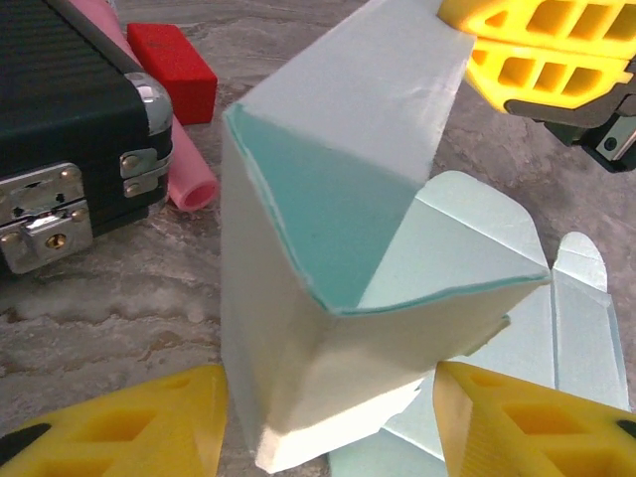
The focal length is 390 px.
| 3D distance between the red block located at (174, 70) and the pink tube located at (184, 164) | 2.6 inches |
| less depth (the red block located at (174, 70) vs the grey marbled table located at (99, 298)) | the grey marbled table |
| depth order the pink tube located at (184, 164) vs the black case located at (59, 108) - farther | the pink tube |
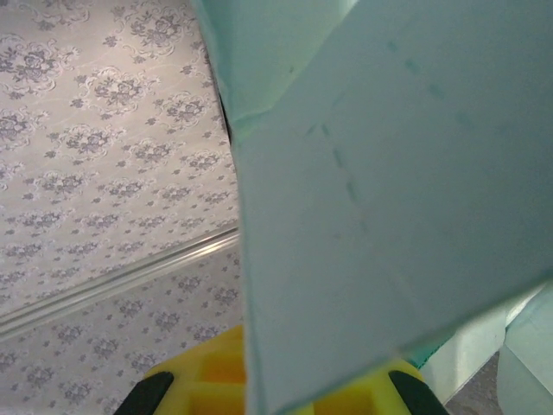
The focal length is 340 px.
| 3D distance between the spot at pixel (121, 105) and the spot at pixel (15, 340) | 23.6 inches |
| less depth (the spot at pixel (121, 105) vs the spot at pixel (131, 309)) | the spot at pixel (121, 105) |
| depth order the spot at pixel (168, 178) vs the spot at pixel (155, 363) - farther | the spot at pixel (155, 363) |
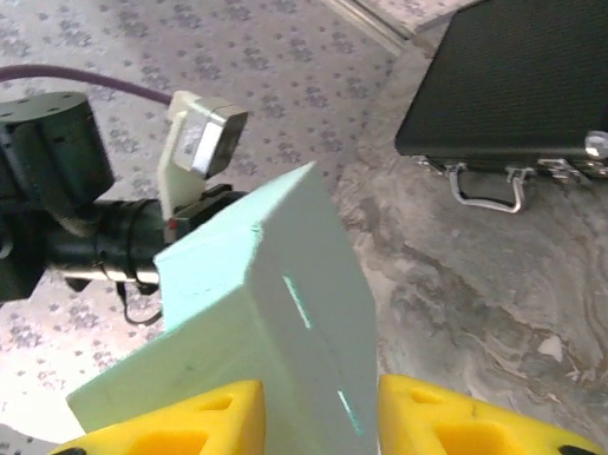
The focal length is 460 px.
| 3D distance between the spot at pixel (32, 321) and the box located at (292, 318) | 29.0 inches |
| less depth (the box located at (292, 318) vs the spot at pixel (164, 224)) | the box located at (292, 318) |
| depth order the spot at pixel (280, 351) vs the spot at pixel (32, 321) - farther | the spot at pixel (32, 321) |
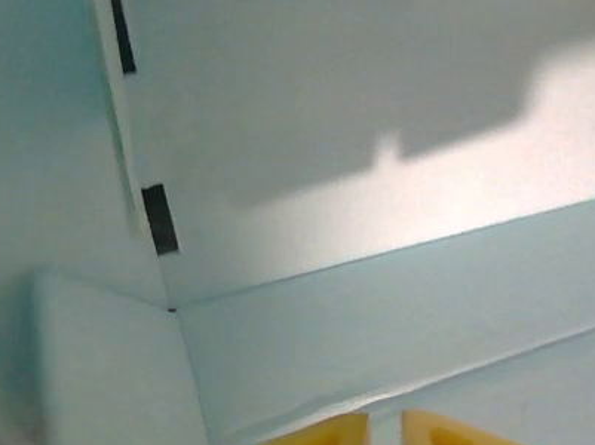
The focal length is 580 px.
| 3D distance between the spot at pixel (152, 376) and the paper box located at (382, 92) | 3.3 inches |
| less depth (the spot at pixel (425, 278) vs the paper box located at (382, 92)) | the paper box located at (382, 92) |
| depth order the spot at pixel (252, 0) vs the spot at pixel (193, 356) - farther | the spot at pixel (193, 356) |
